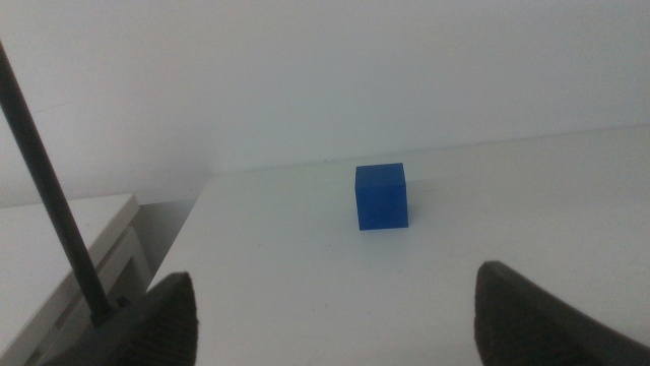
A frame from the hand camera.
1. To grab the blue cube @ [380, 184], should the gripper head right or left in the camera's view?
Right.
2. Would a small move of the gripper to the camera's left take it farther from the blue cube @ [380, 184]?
Yes.
